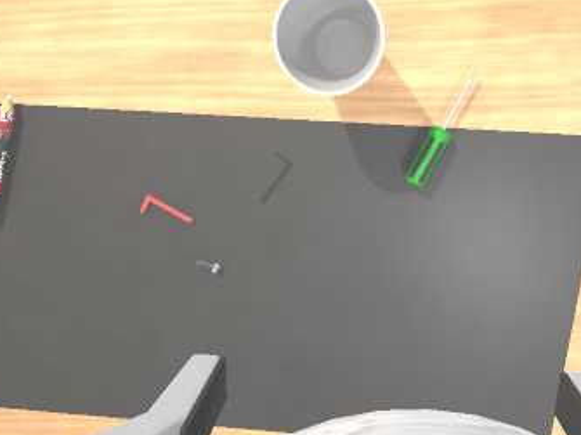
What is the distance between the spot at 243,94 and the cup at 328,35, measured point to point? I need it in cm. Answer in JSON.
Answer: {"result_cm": 10.0}
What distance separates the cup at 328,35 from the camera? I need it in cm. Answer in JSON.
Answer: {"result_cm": 36.0}
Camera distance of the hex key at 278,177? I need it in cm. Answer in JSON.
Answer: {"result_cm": 42.0}
